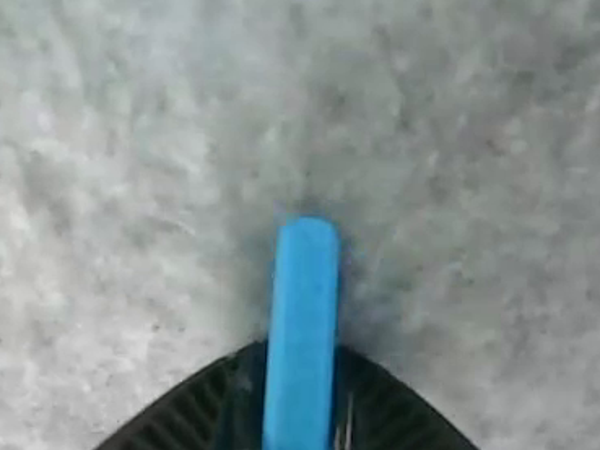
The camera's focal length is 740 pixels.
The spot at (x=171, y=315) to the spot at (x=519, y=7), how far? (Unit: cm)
6.6 cm
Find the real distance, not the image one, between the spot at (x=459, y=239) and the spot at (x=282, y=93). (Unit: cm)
3.2 cm
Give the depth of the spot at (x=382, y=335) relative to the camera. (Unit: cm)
11.2 cm
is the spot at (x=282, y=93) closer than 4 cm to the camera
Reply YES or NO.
NO
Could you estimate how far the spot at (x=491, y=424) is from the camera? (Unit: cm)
11.6 cm
